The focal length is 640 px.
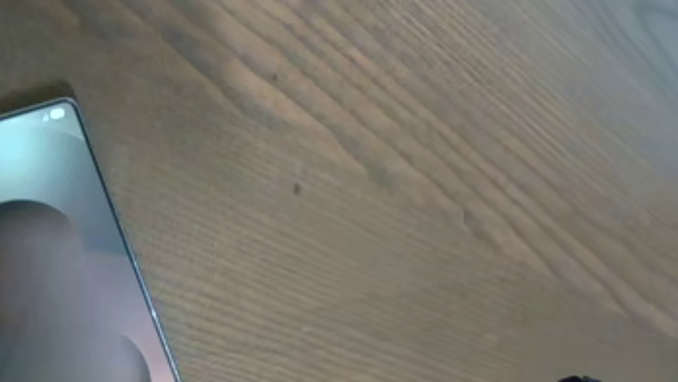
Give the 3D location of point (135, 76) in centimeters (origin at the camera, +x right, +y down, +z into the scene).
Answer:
(-8.3, -4.6, 25.2)

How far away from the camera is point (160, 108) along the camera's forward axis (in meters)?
0.258

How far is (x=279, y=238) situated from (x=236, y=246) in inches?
0.93

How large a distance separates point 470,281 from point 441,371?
0.183 feet

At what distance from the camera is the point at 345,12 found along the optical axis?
0.329 m

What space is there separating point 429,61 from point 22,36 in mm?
223

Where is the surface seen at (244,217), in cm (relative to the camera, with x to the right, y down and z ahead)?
(-4.3, 1.2, 28.3)

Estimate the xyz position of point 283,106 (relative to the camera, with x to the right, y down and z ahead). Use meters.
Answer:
(-0.027, -0.040, 0.300)

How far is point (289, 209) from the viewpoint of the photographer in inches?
11.80

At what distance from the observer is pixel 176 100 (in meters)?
0.263

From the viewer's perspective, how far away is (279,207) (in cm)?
29.6

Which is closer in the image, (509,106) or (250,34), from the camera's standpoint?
(250,34)

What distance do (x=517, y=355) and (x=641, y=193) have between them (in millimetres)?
203

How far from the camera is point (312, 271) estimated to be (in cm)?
30.7

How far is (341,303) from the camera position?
0.318 m

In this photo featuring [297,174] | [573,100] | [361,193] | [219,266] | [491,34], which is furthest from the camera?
[573,100]

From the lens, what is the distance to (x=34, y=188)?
0.214 m

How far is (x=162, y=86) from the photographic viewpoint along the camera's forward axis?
259mm

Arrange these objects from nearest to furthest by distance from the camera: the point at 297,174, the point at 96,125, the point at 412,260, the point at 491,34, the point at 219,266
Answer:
1. the point at 96,125
2. the point at 219,266
3. the point at 297,174
4. the point at 412,260
5. the point at 491,34

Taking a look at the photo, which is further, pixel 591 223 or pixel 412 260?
pixel 591 223

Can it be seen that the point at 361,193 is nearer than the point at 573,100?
Yes

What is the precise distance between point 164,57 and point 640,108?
0.418m

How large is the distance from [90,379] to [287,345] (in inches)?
3.83
